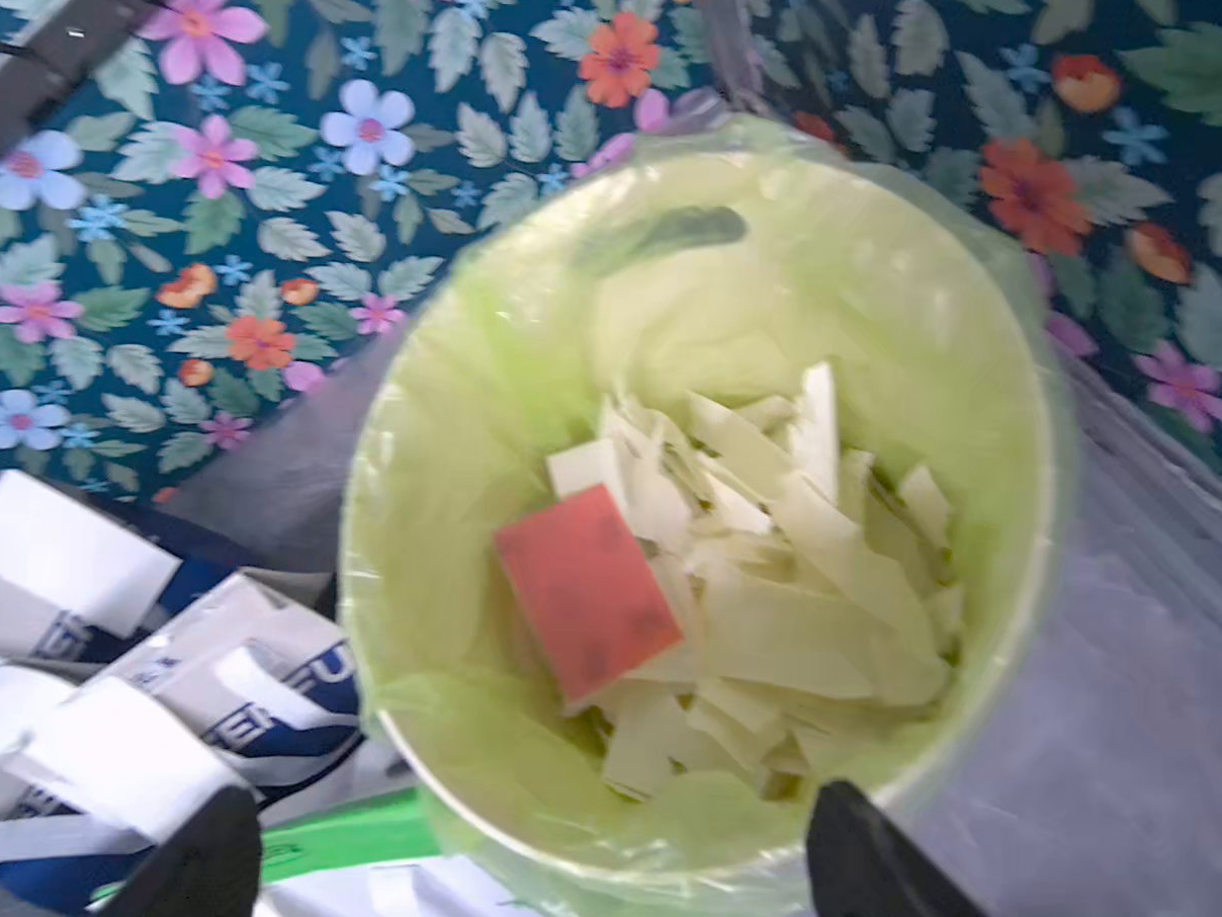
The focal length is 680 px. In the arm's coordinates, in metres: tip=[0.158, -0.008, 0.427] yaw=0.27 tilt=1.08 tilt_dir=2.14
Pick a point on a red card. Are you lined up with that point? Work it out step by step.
Red card: pixel (594, 603)
Where the gripper would land if lowered vertically: (730, 846)
Error right in the picture ≈ -0.081 m
Error up in the picture ≈ 0.105 m
Picture right, in the arm's axes = (cos(yaw), sin(yaw)) = (cos(0.27), sin(0.27)) = (0.964, 0.267)
Picture up, in the arm's axes = (-sin(yaw), cos(yaw)) = (-0.267, 0.964)
Move = error right * picture right + error up * picture up = -0.081 * (0.964, 0.267) + 0.105 * (-0.267, 0.964) = (-0.106, 0.080) m
Goal = tip + move = (0.158, -0.008) + (-0.106, 0.080) = (0.052, 0.072) m
Distance to move = sqrt((-0.106)^2 + 0.080^2) = 0.133 m
Lined up (within 0.02 m)? 0.133 >= 0.02, so no
